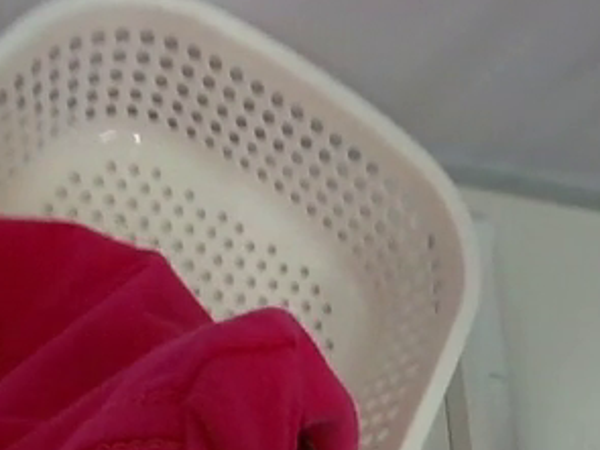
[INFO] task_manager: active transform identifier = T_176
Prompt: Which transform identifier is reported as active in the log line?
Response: The active transform identifier is T_176.

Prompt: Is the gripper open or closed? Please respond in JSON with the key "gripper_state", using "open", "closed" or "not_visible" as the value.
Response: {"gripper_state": "not_visible"}

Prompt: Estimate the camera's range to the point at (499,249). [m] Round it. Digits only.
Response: 0.49

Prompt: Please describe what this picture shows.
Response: The picture shows a close view of a pale plastic container with rows of round holes, with crumpled red material over its lower left part and a light surface to the right.

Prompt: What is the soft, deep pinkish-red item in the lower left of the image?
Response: A piece of fabric or clothing

